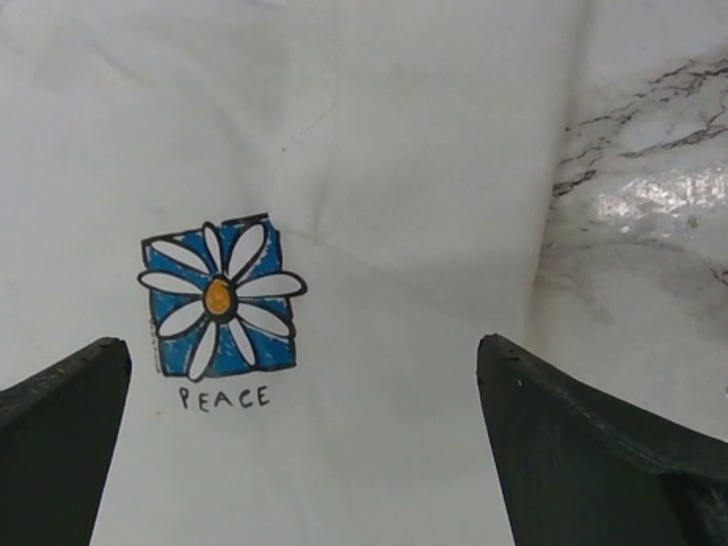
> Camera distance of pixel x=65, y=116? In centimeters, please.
29
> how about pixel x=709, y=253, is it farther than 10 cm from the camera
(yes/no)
Yes
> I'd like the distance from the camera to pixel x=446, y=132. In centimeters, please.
24
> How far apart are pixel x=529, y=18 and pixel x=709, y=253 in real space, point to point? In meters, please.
0.11
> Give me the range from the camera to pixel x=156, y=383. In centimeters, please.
29
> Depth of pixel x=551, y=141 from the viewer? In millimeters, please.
231
